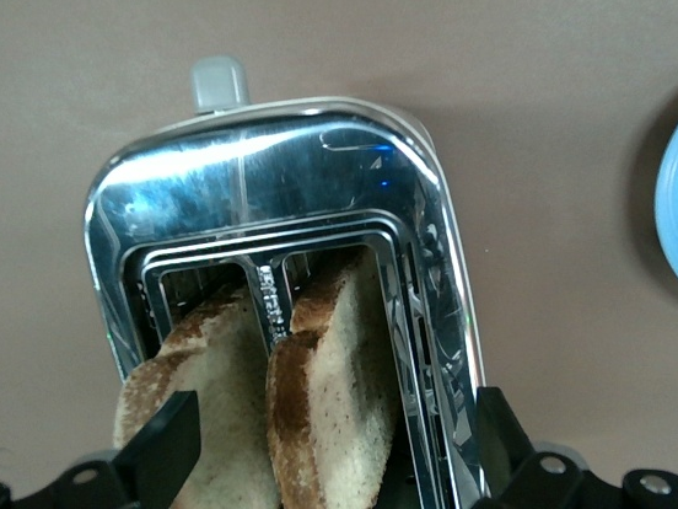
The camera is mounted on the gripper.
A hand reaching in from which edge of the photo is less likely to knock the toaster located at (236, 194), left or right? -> Right.
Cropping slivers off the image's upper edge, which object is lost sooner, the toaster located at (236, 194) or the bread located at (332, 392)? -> The toaster.
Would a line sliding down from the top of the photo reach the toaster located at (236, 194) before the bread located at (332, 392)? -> Yes.
